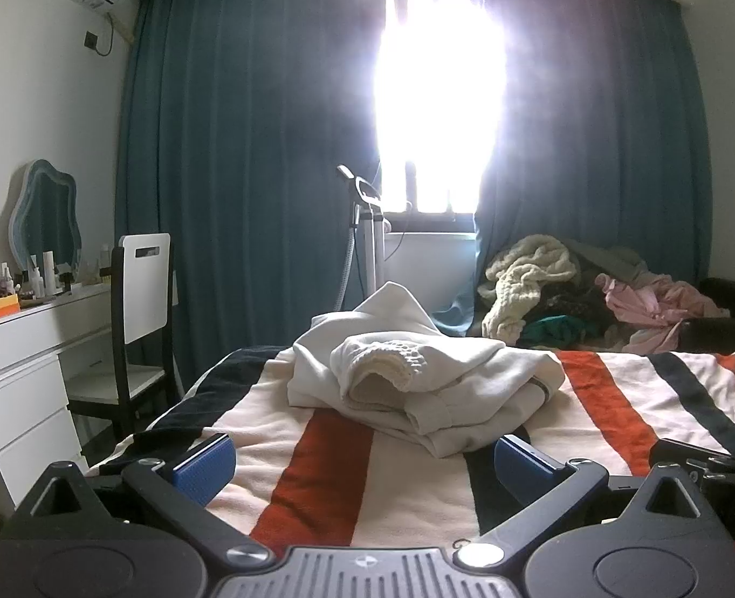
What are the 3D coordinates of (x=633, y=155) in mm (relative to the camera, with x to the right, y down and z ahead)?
(1314, -755, 1599)

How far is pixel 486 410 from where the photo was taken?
19.01 inches

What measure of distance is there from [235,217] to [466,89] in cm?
123.7

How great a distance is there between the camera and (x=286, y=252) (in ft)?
5.772

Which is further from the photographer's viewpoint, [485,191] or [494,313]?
[485,191]

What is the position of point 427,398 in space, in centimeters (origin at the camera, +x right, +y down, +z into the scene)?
(7.5, 12.2, 48.7)

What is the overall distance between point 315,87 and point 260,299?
1017 mm

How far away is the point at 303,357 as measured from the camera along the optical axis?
23.88 inches

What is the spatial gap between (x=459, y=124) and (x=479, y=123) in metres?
0.119

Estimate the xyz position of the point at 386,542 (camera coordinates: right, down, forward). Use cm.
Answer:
(1.7, 20.9, 30.3)

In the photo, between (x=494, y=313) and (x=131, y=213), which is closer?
(x=494, y=313)

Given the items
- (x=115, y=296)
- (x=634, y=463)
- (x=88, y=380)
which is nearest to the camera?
(x=634, y=463)

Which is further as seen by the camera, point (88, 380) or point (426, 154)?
point (426, 154)

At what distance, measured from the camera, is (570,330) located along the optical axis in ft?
4.191

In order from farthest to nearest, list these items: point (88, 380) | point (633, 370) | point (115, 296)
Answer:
point (88, 380)
point (115, 296)
point (633, 370)

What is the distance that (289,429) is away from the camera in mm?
489

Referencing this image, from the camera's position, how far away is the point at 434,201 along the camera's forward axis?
1.905 meters

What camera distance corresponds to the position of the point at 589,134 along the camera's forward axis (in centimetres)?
159.7

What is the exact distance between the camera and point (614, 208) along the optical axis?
1642 millimetres

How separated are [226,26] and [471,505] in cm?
220.6

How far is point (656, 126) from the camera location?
5.107ft

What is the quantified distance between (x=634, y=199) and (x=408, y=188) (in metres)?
1.145

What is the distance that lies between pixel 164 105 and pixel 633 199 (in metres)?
2.364
